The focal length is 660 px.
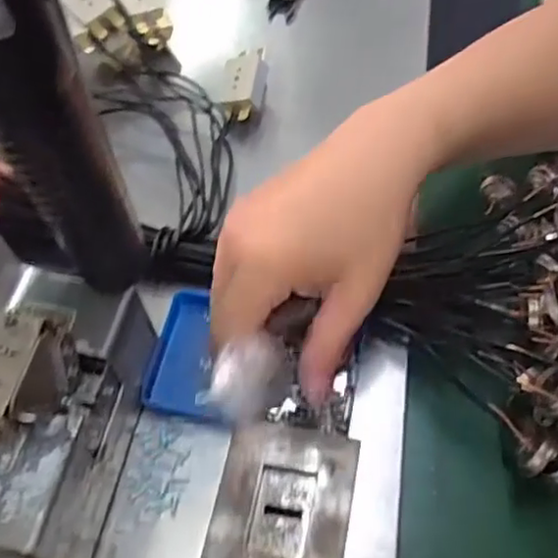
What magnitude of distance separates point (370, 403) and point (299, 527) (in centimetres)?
8.5

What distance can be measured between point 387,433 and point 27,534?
0.612 feet

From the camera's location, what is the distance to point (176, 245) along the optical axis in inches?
15.96

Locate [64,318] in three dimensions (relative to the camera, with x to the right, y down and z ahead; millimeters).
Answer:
(-99, 18, 317)

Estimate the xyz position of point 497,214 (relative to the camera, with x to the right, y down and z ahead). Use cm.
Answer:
(14.3, -4.2, 42.1)

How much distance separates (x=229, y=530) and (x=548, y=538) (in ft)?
0.574

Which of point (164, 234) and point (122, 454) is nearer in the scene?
point (122, 454)

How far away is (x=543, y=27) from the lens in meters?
0.389

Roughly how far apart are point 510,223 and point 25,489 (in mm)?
308

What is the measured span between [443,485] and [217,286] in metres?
0.173

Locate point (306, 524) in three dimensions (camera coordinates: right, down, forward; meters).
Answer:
(0.014, 0.115, 0.319)

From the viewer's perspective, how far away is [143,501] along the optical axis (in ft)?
1.156

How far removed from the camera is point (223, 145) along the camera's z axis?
471mm

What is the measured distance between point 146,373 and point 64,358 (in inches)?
3.04

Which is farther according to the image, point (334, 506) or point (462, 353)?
point (462, 353)

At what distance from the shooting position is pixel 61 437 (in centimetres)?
28.9

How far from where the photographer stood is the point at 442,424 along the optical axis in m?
0.377

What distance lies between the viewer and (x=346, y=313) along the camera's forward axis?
31.6 cm

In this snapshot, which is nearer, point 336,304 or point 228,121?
point 336,304

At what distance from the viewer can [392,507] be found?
35.1 cm

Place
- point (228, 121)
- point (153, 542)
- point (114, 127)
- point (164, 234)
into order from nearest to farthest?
point (153, 542)
point (164, 234)
point (228, 121)
point (114, 127)

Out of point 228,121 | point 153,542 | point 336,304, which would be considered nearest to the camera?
point 336,304

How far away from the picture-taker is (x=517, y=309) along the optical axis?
36.5 centimetres
